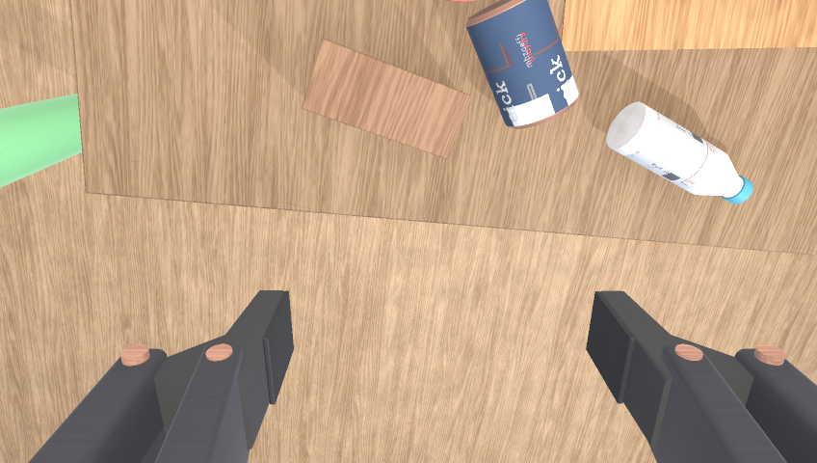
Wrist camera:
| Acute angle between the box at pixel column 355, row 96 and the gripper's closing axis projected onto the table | 20 degrees |
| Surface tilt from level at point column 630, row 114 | 90 degrees |
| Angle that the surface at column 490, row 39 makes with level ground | 48 degrees |
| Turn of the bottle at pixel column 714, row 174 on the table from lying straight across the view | 27 degrees |
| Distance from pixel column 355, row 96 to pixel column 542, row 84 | 17 centimeters |
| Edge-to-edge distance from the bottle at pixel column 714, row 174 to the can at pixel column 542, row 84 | 7 centimeters |
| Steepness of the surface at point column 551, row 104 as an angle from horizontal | 1 degree |
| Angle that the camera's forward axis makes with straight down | 22 degrees |
